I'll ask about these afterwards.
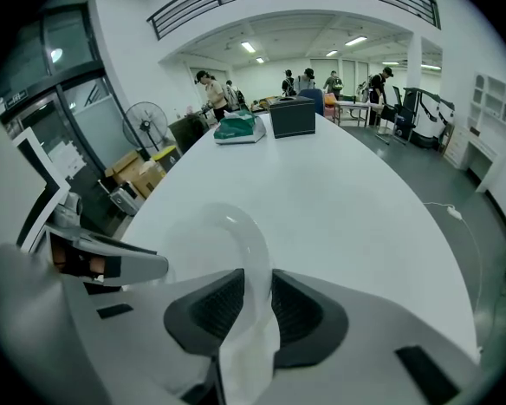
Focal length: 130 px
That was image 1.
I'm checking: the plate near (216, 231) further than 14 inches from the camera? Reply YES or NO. NO
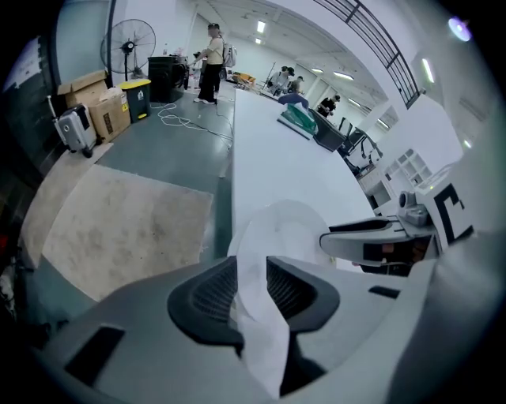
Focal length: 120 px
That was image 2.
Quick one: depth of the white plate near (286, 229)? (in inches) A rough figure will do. approx. 6 inches
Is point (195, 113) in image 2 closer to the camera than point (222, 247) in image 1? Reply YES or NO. NO
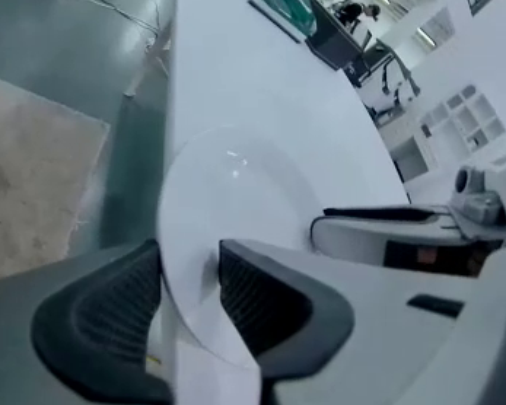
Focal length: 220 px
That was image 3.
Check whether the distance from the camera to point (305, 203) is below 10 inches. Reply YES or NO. YES
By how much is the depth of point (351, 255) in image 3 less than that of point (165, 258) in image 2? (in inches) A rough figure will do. 18 inches
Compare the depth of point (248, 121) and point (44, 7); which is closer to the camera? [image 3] point (248, 121)
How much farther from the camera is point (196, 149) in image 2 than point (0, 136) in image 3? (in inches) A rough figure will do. 29 inches
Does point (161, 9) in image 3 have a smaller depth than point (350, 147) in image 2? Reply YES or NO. YES
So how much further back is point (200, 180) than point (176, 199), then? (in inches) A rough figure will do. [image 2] approx. 7 inches
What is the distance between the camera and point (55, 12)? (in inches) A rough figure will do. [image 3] approx. 23 inches
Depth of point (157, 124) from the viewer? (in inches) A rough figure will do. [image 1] approx. 74 inches
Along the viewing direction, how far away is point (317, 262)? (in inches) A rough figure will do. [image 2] approx. 5 inches
